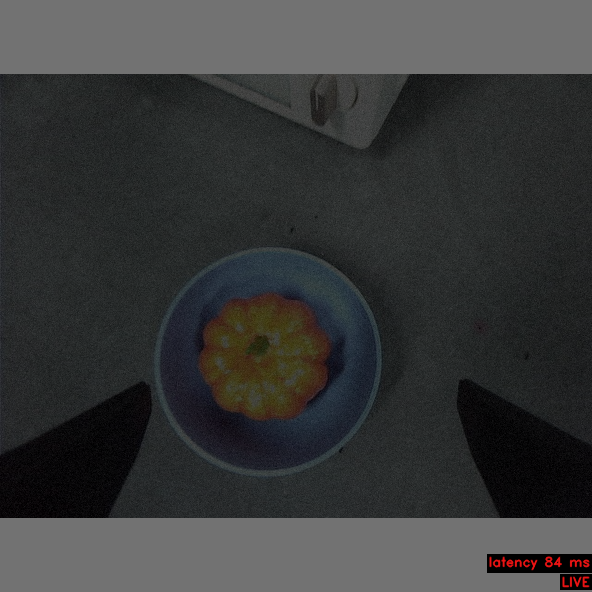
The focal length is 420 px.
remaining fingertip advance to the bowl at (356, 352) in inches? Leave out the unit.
5.5

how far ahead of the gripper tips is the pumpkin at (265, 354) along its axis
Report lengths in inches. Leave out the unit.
4.5

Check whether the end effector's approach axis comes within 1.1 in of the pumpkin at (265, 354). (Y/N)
N

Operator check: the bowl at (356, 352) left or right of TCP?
right

